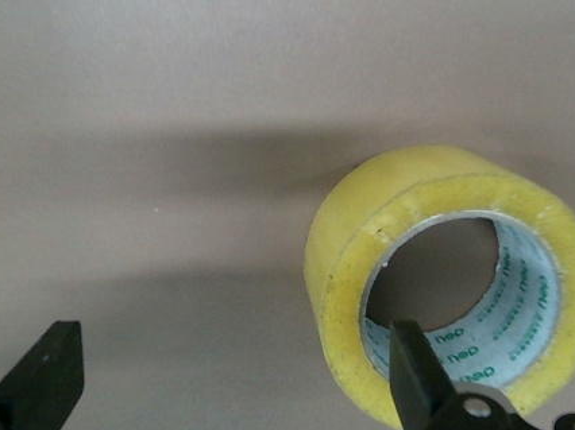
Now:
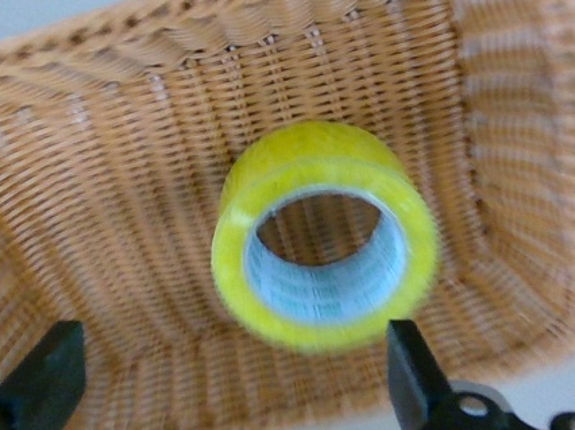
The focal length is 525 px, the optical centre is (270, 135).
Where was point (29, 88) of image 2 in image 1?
out of view
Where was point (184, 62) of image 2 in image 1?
out of view
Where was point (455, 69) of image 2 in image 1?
out of view
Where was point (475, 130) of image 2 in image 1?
out of view
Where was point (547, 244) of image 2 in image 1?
out of view
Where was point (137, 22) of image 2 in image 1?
out of view
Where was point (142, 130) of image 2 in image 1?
out of view
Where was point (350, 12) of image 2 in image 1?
out of view
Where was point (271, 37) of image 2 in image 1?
out of view
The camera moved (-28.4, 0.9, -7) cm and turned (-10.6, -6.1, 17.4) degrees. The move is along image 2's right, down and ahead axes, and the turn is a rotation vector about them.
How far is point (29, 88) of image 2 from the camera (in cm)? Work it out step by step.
In image 1: out of view, so can't triangulate
Depth: about 24.2 cm
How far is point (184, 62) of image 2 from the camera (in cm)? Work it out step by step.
In image 1: out of view, so can't triangulate
Depth: about 27.1 cm
